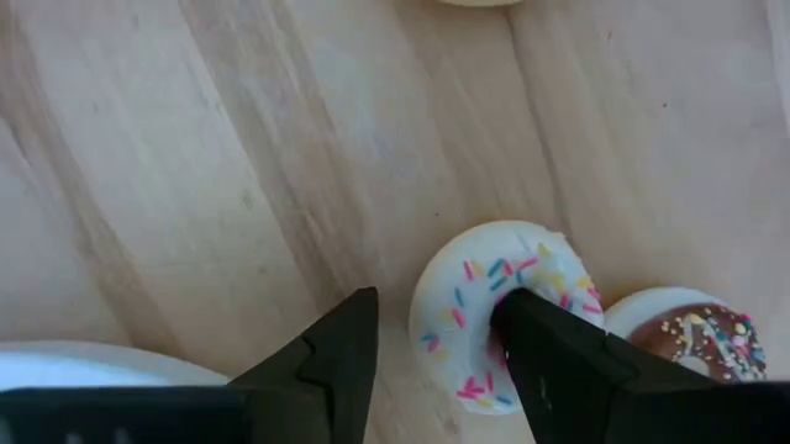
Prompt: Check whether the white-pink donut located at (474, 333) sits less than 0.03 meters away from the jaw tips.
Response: yes

